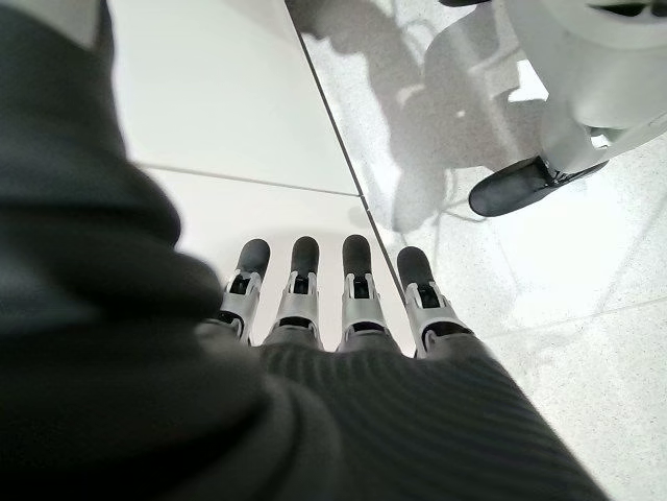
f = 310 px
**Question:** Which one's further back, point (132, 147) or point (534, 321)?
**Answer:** point (534, 321)

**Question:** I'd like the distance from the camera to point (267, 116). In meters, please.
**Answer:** 0.348

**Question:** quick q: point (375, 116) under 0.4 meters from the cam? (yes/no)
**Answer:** No

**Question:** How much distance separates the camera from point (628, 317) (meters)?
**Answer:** 0.402

